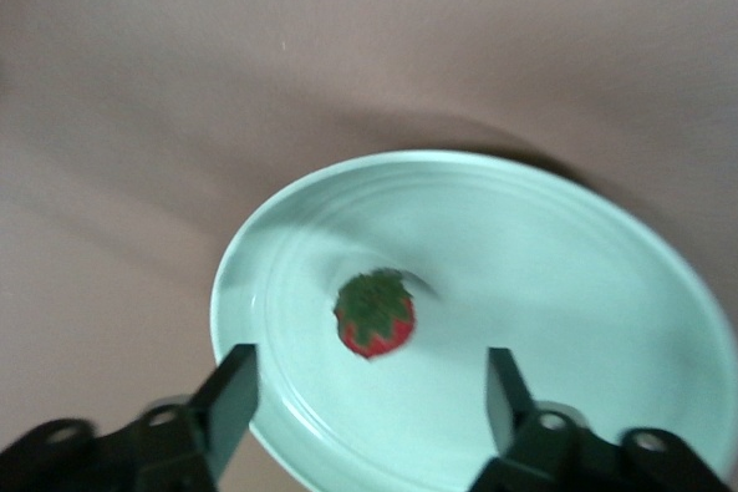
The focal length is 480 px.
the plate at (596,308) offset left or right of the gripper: 3 inches right
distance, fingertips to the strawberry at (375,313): 1 inch
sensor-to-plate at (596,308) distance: 7 inches
